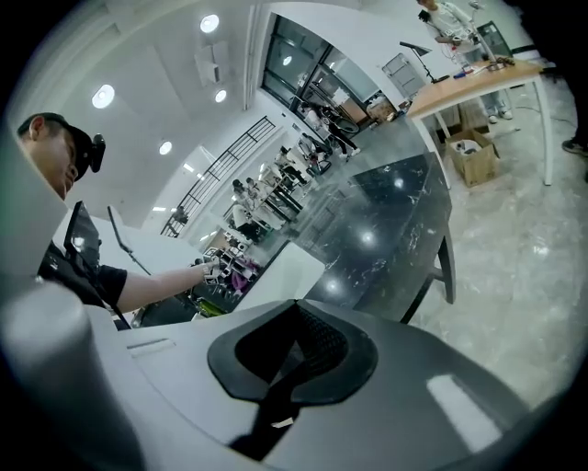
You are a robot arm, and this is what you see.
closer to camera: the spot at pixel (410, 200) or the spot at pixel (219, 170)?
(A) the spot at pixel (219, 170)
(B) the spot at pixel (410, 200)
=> B
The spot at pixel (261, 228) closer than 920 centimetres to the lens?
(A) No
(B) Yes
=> B
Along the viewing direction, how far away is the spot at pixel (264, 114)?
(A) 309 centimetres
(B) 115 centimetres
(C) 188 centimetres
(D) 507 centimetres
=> D
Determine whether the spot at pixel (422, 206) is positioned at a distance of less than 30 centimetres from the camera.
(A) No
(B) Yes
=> B
